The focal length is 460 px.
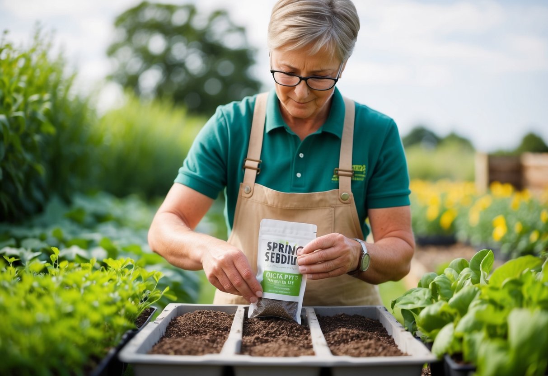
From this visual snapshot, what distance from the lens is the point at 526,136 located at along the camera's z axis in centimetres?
1263

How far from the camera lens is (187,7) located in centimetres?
3753

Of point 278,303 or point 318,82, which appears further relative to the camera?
point 318,82

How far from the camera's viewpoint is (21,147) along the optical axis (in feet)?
8.97

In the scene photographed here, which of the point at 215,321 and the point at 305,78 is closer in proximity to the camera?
the point at 215,321

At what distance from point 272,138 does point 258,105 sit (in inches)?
6.9

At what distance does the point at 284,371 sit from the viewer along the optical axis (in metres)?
1.11

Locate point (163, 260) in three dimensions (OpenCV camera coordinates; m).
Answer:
(-0.77, 0.50, 3.18)

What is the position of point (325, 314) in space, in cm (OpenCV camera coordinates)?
(19, 45, 164)

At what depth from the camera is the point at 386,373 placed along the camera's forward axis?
1.12m

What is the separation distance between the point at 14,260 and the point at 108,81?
471 cm

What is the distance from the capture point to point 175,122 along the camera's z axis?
8.77m

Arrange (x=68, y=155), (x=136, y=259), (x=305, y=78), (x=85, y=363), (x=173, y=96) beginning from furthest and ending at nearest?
(x=173, y=96)
(x=68, y=155)
(x=136, y=259)
(x=305, y=78)
(x=85, y=363)

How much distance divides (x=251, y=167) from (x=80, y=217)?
7.62ft

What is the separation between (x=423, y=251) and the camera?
594cm

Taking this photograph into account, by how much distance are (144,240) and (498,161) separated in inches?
249

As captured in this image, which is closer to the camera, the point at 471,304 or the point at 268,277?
the point at 471,304

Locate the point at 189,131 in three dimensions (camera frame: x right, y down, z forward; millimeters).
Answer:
(-1786, -1205, 9773)

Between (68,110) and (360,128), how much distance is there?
3039 millimetres

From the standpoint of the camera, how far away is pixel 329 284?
6.61 ft

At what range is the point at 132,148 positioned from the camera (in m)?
7.04

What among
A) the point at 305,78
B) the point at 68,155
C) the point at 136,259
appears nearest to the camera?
the point at 305,78

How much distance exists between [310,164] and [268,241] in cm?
60
